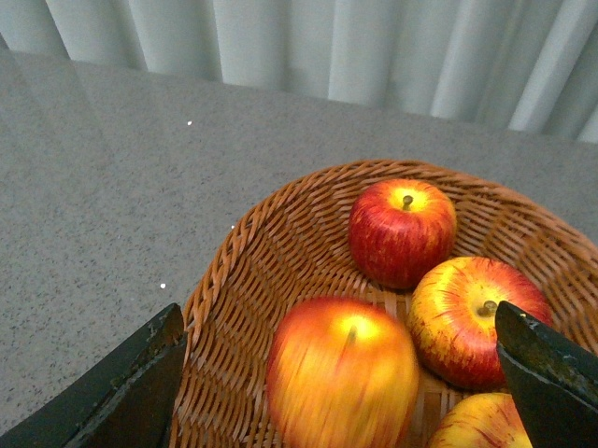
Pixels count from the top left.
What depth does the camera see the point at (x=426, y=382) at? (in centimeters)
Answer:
Roughly 22.2 centimeters.
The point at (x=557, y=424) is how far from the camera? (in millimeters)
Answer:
Roughly 79 millimeters.
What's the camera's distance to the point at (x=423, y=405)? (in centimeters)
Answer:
Roughly 21.4 centimeters.
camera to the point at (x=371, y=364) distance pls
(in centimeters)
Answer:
Roughly 14.8 centimeters.
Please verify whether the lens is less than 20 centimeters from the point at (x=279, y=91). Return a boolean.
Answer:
False
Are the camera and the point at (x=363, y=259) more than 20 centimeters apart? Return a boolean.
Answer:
True
